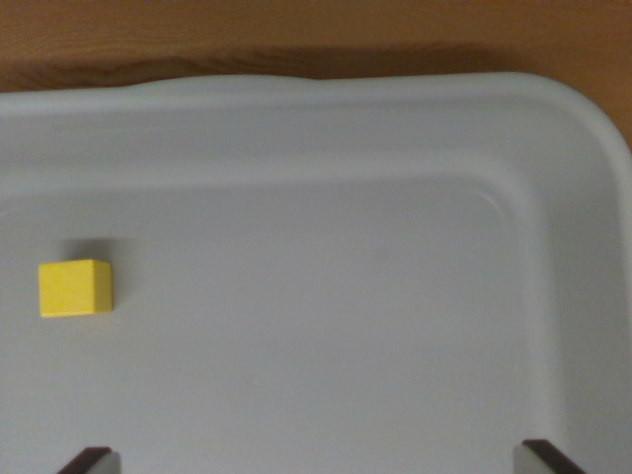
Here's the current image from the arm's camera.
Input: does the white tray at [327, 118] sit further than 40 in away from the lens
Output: No.
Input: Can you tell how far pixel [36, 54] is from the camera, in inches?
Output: Roughly 22.1 in from the viewpoint.
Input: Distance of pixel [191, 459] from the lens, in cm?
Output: Pixel [191, 459] sits about 52.2 cm away.
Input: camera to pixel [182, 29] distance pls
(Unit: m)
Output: Depth: 0.561 m.
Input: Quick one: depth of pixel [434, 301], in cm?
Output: It's 53.5 cm away.
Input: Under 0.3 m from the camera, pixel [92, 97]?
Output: No.
